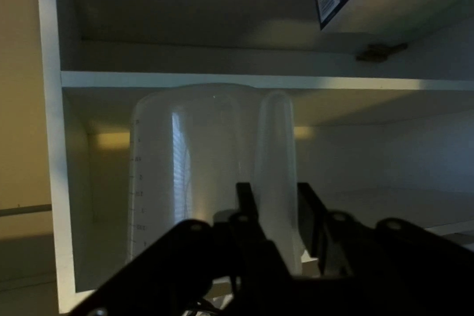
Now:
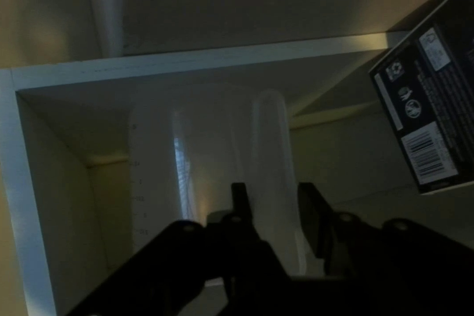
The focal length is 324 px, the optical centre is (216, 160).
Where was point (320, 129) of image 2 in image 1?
[288, 54]
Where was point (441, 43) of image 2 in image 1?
out of view
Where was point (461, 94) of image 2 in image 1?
out of view
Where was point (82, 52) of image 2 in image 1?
out of view
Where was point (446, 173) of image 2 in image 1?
[333, 5]
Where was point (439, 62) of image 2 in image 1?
out of view
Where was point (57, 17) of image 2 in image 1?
out of view
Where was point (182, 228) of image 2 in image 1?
on the gripper
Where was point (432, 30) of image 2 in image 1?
out of view
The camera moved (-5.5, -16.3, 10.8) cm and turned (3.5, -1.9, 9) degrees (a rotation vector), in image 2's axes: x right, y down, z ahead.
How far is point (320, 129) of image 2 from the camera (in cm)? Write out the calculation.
In image 1: (288, 54)
Lens distortion: small
With the camera's turn undone = (288, 54) rotated by (-3.5, 1.9, -9) degrees = (282, 64)
Parallax in y = 64 − 129 = -65 px
Pixels from centre = 64 − 160 = -96 px
Depth = (focal length × move down − pixels from centre × move ahead) ÷ parallax = (324 × (-16.3) − (-96) × 10.8) ÷ (-65) = (-5281.2 − (-1036.8)) ÷ (-65) = -4244.4 ÷ (-65) = 65.3 cm
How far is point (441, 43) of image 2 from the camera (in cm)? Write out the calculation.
In image 1: out of view, so can't triangulate
Depth ≈ 21.0 cm
